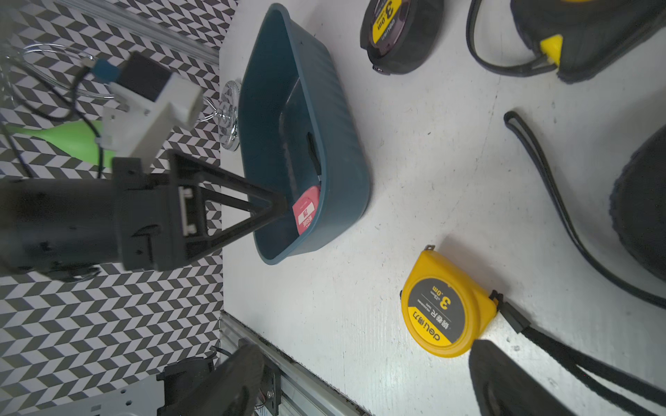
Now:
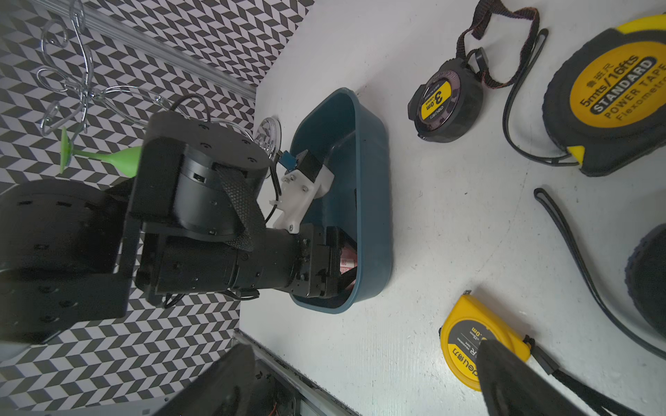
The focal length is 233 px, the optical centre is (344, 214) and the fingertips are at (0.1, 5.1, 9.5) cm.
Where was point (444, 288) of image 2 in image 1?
[409, 246]
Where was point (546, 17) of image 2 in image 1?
out of view
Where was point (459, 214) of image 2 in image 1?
[422, 160]
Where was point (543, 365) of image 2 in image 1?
[512, 323]
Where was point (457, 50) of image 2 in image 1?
out of view
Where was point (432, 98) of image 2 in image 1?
[383, 12]
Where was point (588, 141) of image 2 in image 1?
[565, 29]
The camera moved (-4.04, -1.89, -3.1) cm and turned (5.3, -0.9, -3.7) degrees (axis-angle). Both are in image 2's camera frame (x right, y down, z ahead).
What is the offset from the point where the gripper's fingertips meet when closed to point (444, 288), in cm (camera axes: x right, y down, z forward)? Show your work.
In image 1: (409, 246)
Lens distortion: small
Without the rotation = (409, 246) rotated by (-5.3, 0.9, 3.7) degrees = (411, 273)
Shift in x = 411 - 444 = -33 px
Pixels from centre = 411 - 344 = 67 px
Depth = (focal length * move right - pixels from centre * move ahead) / shift = (233 * (-4.04) - 67 * (-3.1)) / (-33) = (-941.32 - (-207.7)) / (-33) = -733.62 / (-33) = 22.2 cm
Right of the camera: about 9.5 cm
Down from the camera: about 6.5 cm
From the fingertips = (right, down, depth) - fingertips = (9.5, 6.5, 22.2) - (0.1, 5.1, 9.5) = (9.4, 1.4, 12.7) cm
If I closed now, would that point be between the fingertips? no
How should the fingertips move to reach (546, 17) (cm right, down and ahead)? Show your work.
In image 1: out of view, so can't triangulate
Depth: about 18.3 cm
Right of the camera: about 15.9 cm
Down from the camera: about -14.6 cm
From the fingertips = (right, down, depth) - fingertips = (15.9, -14.6, 18.3) - (0.1, 5.1, 9.5) = (15.8, -19.7, 8.8) cm
If I closed now, would that point be between the fingertips? no
